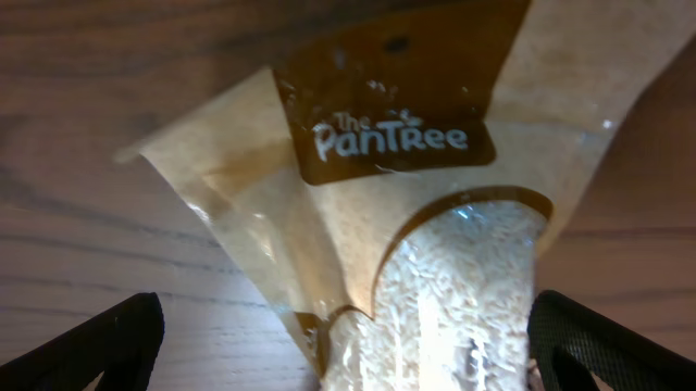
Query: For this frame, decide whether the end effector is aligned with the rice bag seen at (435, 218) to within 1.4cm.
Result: No
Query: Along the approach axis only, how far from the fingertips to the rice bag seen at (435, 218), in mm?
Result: 25
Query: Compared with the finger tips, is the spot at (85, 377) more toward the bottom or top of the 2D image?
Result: Bottom
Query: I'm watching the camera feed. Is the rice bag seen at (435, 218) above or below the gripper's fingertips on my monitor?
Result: Above
